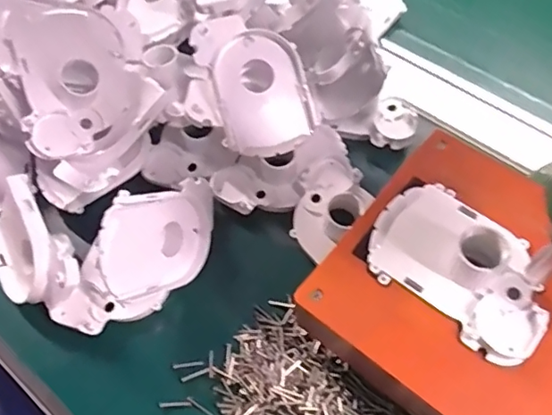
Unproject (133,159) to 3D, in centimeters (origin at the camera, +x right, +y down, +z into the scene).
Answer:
(-10.4, -3.5, 38.1)

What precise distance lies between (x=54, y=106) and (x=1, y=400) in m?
0.429

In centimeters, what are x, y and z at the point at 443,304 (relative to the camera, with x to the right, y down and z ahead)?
(9.0, 5.2, 27.9)

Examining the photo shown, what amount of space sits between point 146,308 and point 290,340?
0.326 ft

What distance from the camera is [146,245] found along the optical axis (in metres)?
0.328

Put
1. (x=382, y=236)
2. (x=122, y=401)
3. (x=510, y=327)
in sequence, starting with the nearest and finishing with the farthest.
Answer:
(x=510, y=327), (x=382, y=236), (x=122, y=401)

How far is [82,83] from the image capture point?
344 millimetres

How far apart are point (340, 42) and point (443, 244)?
175 mm

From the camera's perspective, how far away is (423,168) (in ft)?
1.067

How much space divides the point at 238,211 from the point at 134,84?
12.2 cm

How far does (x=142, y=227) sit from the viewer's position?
324 millimetres

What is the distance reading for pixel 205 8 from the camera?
37.9 cm

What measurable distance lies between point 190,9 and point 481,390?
12.90 inches

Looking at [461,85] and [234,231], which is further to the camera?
[461,85]

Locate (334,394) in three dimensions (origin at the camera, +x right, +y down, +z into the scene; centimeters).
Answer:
(3.6, 11.6, 32.5)

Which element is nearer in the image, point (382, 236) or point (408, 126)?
point (382, 236)

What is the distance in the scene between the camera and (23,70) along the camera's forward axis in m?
0.344

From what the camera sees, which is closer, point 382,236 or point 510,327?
point 510,327

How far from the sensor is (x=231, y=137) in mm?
361

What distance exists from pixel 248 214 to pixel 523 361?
7.95 inches

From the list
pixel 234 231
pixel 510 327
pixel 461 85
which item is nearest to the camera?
pixel 510 327

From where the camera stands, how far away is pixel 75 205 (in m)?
0.374

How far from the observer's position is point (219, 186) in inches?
15.33
